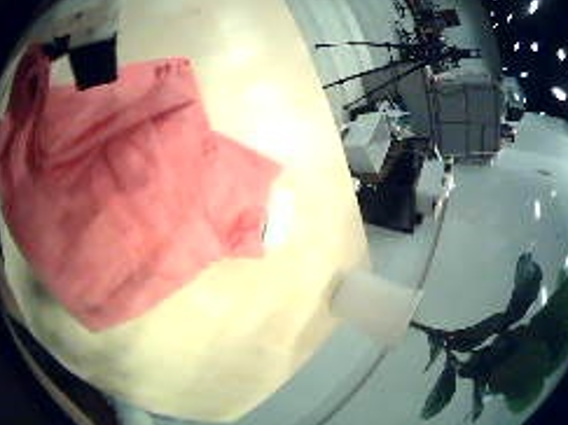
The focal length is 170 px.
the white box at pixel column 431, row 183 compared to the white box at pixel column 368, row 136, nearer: white box at pixel column 431, row 183
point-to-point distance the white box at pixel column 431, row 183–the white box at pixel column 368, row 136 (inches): 20.2
